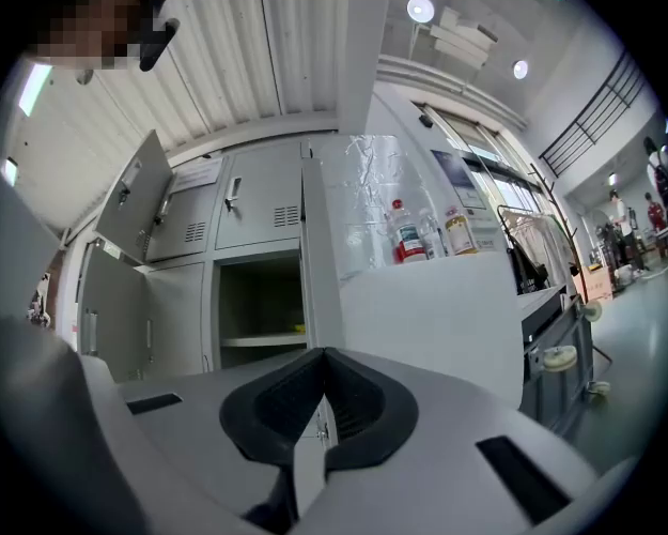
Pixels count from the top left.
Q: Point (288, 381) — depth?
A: 7 cm
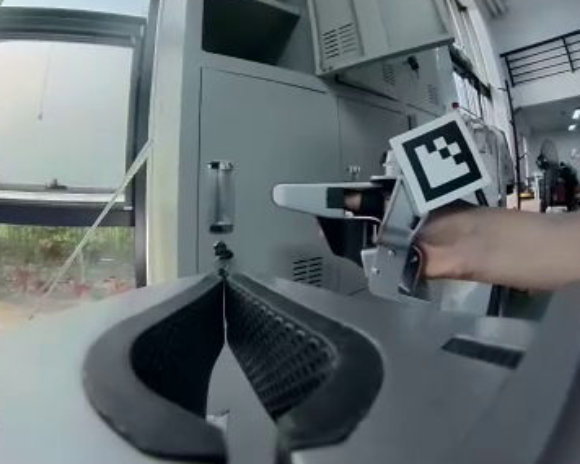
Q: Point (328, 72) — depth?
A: 42 cm
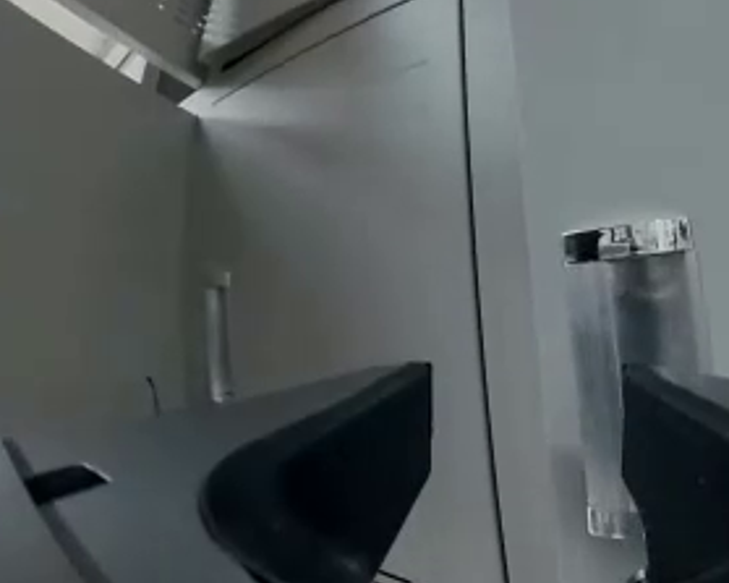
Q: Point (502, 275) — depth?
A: 15 cm
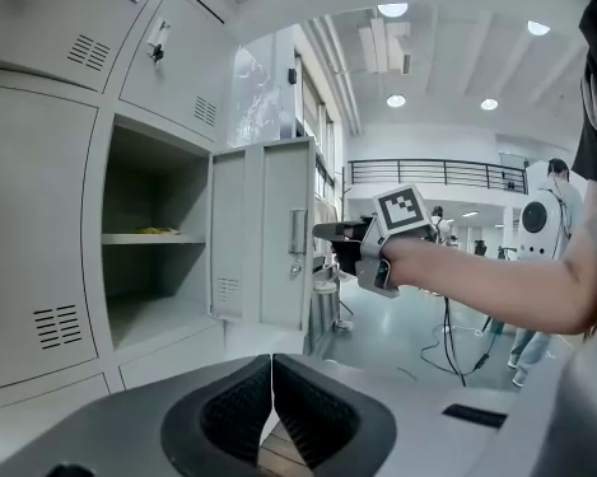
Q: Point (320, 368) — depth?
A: 8 cm
